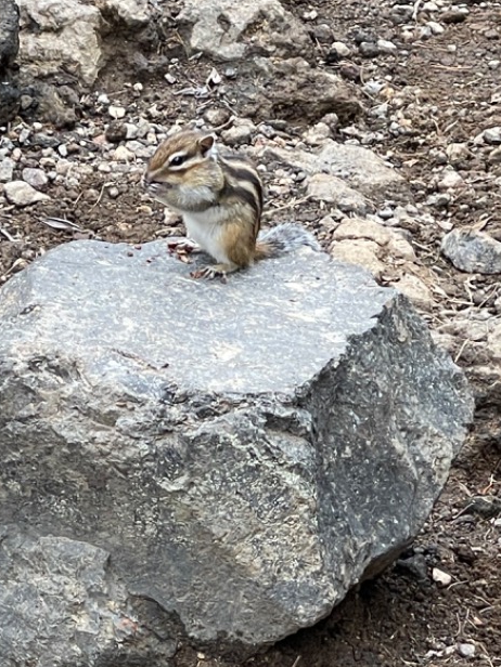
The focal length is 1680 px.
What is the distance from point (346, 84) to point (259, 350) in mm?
3634

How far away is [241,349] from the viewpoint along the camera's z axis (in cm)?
418

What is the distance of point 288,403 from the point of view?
3963mm

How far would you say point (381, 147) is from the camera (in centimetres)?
730

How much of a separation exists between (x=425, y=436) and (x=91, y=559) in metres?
0.94

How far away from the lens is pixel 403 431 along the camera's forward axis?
172 inches

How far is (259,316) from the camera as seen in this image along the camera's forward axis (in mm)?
4404

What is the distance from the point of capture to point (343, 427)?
4.16 meters

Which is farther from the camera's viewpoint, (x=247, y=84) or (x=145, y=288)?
(x=247, y=84)

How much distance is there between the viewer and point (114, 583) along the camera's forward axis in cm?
406

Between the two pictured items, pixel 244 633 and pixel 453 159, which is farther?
pixel 453 159

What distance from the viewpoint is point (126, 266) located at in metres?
4.62

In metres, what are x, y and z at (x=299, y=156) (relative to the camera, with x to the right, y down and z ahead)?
(0.21, -0.74, 7.01)

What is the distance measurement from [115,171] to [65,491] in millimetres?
3048

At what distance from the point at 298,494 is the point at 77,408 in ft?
1.83

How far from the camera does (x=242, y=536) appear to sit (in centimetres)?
396

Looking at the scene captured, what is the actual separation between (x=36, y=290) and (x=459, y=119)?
142 inches

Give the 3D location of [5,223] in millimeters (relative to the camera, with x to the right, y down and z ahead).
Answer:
(-962, -432, 6581)

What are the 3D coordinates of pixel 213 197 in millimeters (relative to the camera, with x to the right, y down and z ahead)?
(-109, -396, 4879)

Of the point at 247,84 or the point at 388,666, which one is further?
the point at 247,84

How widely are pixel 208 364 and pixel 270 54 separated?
375 cm
